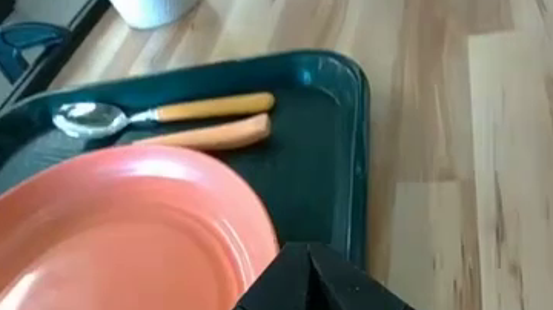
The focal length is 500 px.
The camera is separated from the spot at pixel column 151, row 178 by three hundred twenty-seven millimetres.
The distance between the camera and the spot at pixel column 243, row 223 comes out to two hundred seventy millimetres.
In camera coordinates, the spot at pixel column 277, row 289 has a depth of seventy-nine millimetres.
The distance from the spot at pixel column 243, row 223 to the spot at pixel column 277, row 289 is one hundred ninety-two millimetres.
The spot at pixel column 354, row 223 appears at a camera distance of two hundred sixty-four millimetres.
